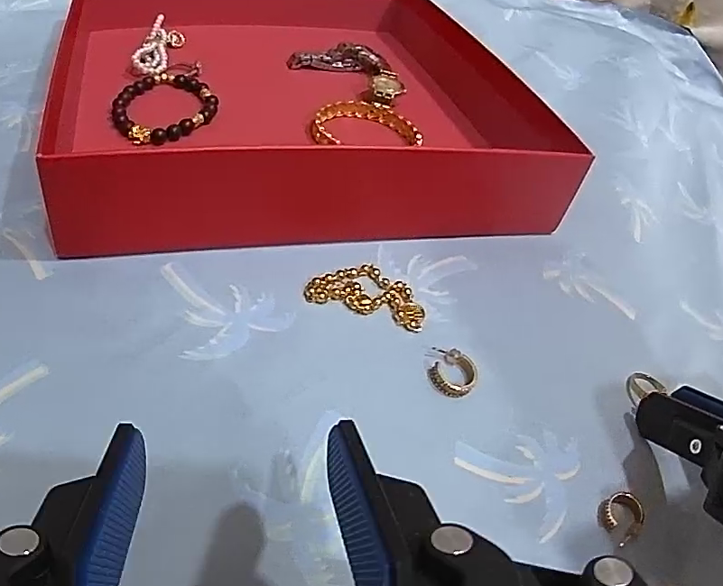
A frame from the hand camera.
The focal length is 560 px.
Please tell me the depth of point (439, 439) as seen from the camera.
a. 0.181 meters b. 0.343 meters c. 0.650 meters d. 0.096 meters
a
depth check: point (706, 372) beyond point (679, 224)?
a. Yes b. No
b
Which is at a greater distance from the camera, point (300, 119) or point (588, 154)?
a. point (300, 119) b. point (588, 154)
a
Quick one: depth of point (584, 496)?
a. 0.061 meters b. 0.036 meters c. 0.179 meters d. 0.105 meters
c
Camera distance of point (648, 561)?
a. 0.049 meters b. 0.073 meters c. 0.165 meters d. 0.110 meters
c
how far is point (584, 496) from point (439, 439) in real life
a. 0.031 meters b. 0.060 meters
b
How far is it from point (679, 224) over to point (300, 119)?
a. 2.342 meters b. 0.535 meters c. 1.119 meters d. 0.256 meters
d
